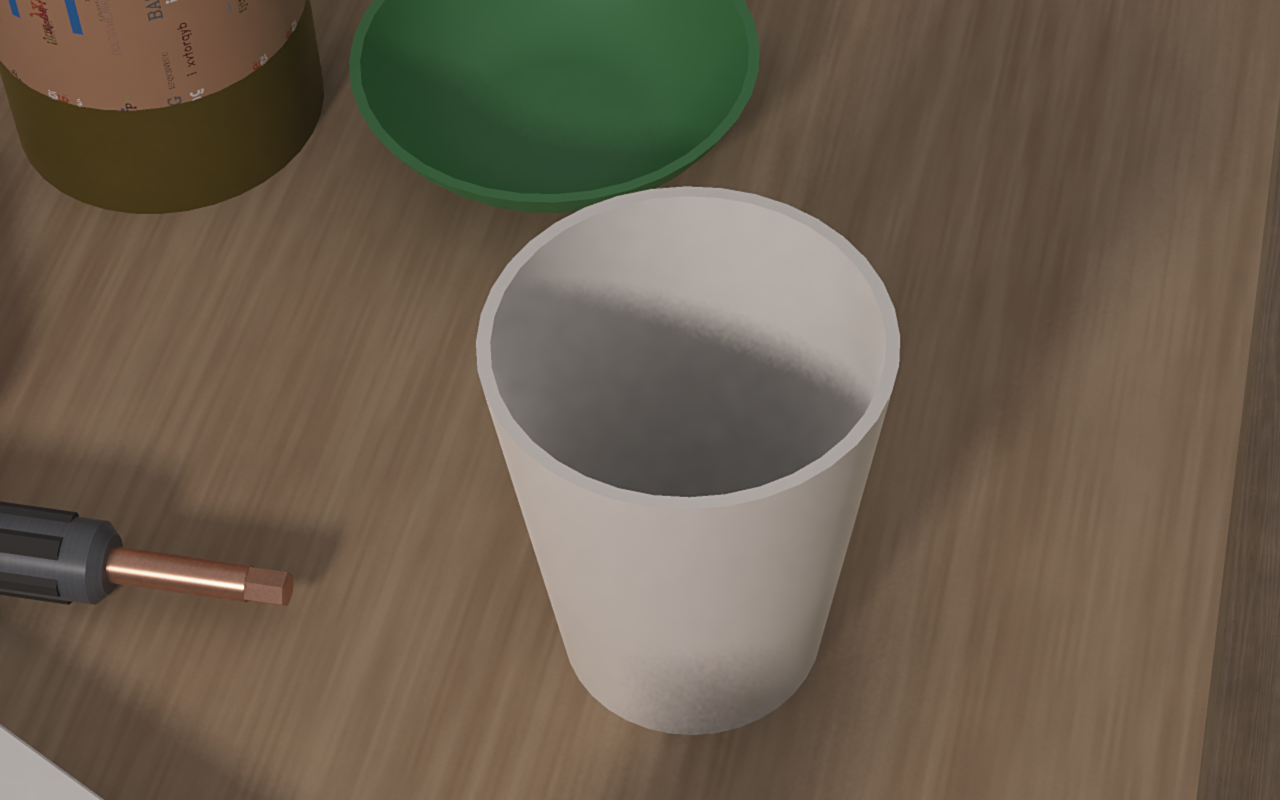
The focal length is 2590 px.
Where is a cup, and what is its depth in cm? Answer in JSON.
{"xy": [689, 403], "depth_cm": 61.3}
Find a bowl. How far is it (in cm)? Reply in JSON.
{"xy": [552, 92], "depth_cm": 73.8}
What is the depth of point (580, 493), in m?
0.522
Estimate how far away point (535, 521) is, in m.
0.555
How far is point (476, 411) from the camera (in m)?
0.669
